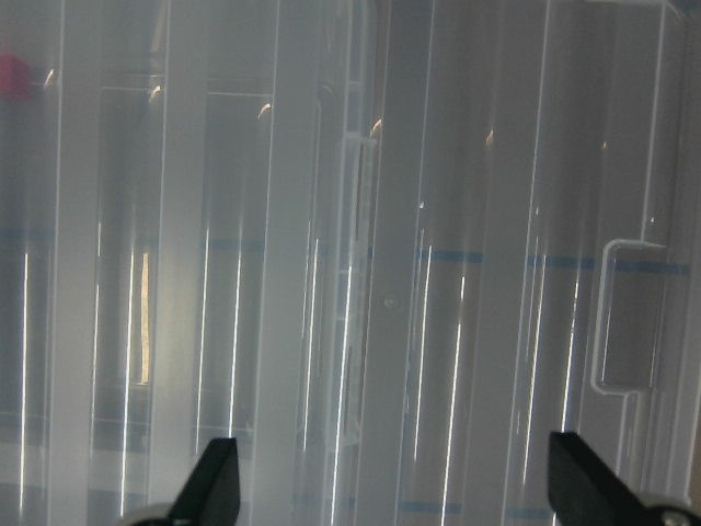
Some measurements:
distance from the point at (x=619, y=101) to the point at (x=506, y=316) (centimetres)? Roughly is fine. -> 22
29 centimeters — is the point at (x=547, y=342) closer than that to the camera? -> Nope.
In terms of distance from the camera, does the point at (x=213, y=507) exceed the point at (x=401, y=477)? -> Nope.
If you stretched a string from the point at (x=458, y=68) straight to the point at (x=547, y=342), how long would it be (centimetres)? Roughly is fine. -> 26
